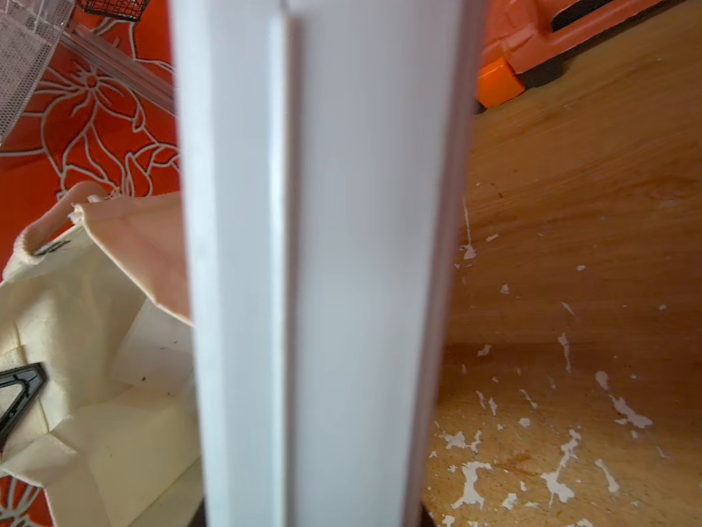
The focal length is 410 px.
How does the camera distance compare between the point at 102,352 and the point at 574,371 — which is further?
the point at 102,352

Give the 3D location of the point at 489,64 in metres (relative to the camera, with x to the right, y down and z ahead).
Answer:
(0.111, -0.152, 0.336)

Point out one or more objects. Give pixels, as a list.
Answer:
- case (327, 264)

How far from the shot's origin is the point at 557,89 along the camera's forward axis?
0.340 meters

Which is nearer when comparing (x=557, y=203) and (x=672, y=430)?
(x=672, y=430)

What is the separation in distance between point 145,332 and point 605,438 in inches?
14.18

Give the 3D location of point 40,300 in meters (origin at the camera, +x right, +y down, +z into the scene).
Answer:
(-0.241, 0.027, 0.292)

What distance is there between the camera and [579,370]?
0.263 metres

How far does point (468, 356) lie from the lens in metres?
0.315

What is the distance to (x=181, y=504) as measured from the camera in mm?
308

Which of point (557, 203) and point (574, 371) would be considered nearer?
point (574, 371)

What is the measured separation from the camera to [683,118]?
27.2 centimetres

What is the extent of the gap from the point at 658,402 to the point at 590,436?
38 mm

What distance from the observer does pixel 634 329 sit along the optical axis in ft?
0.828

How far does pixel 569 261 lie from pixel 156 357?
35.5 cm

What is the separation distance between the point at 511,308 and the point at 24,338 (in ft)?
1.206

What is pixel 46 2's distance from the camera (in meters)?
0.545

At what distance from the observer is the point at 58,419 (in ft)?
0.977
